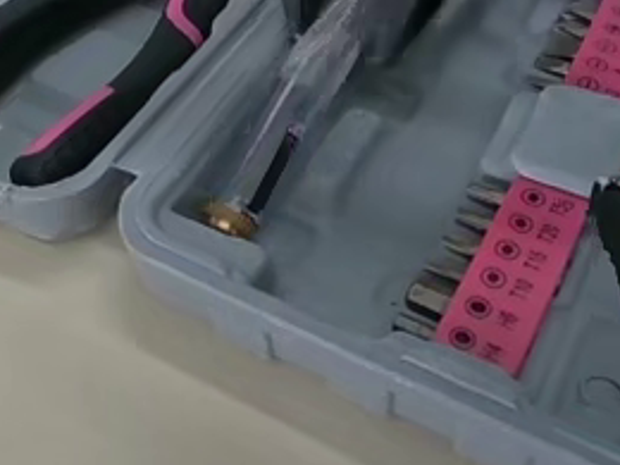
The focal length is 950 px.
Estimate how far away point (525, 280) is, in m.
0.177
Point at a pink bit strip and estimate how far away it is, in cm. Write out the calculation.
Position in the image: (506, 294)
Edge pixels: (477, 254), (557, 290)
Size in the image = √((557 − 477)² + (290 − 254)²) = 88 px
Physical size ≈ 1.6 cm
Depth = focal length × physical size / size in the image = 950 × 1.6 / 88 = 17.3 cm
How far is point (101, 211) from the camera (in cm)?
21.1
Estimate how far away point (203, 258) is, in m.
0.186
